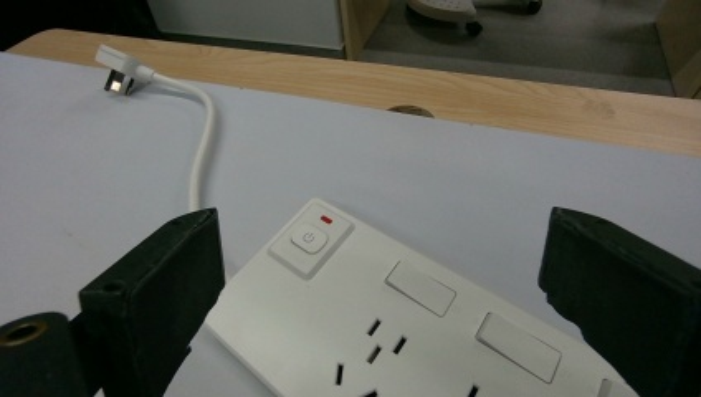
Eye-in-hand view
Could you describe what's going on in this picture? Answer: A white power strip with a cord and plug lies on a pale surface with a wooden edge. Two dark gripper fingers reach in from the left and right. Beyond the edge there is a grey floor and part of something on casters.
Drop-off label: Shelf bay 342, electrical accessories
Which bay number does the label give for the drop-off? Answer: The label gives bay 342.
Answer this for the image: the power strip at column 397, row 315 closer to the camera than pixel column 467, row 146? Answer: yes
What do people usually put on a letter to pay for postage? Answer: A stamp.
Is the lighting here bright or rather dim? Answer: Rather dim.
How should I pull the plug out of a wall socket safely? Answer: Grip the plug, not the cord.
